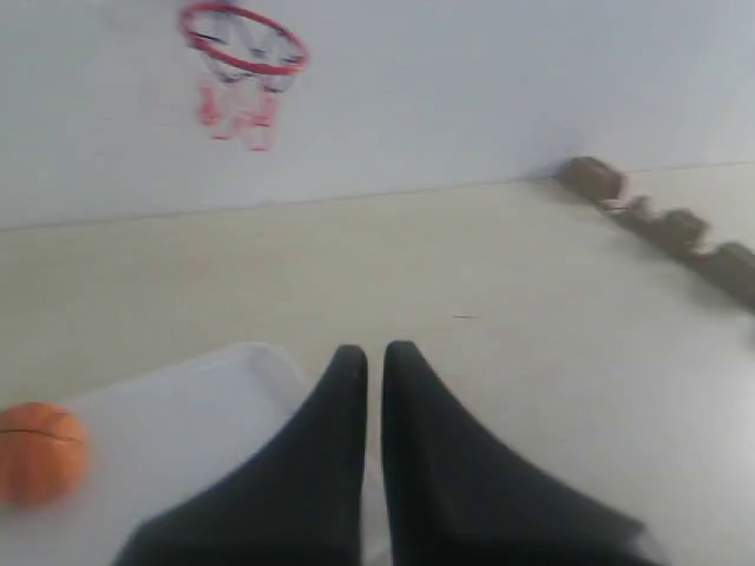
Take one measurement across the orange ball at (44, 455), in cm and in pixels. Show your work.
Real size ~ 6.2 cm
Endpoints: (44, 402), (44, 505)
Size in pixels = 505 - 402 = 103 px
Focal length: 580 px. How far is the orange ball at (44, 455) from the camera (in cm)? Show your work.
Distance = focal length * real size / size in pixels = 580 * 6.2 / 103 = 34.9 cm
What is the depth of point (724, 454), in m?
0.549
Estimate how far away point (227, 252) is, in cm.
60.6
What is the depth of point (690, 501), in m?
0.491
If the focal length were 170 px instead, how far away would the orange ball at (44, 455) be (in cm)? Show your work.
Distance = focal length * real size / size in pixels = 170 * 6.2 / 103 = 10.2 cm
